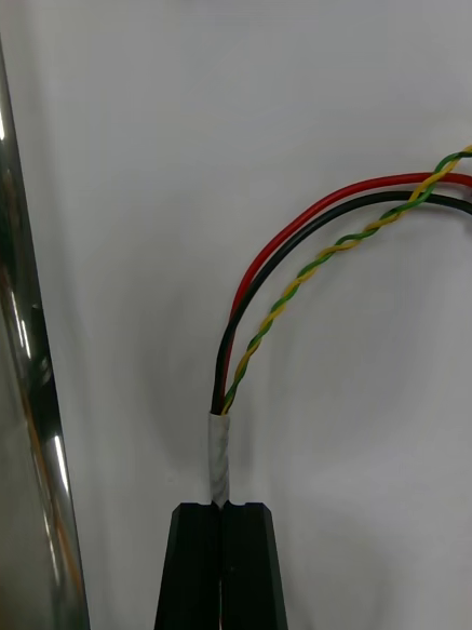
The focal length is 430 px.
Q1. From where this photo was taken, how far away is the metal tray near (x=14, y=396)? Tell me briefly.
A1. Maybe 4.1 inches.

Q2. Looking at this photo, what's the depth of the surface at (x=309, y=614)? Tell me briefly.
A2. Close to 5.0 inches.

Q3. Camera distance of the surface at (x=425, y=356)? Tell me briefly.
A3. About 4.0 inches from the camera.

